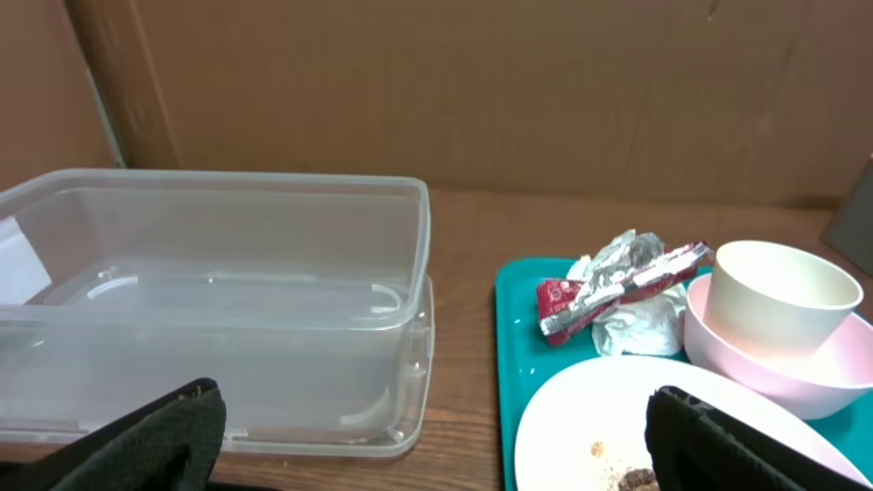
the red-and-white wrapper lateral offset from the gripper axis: right 99 millimetres
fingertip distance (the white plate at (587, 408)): 222 millimetres
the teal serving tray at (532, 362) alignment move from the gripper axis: right 70 millimetres / down 151 millimetres
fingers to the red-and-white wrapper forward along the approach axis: 209 millimetres
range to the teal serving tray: 332 millimetres
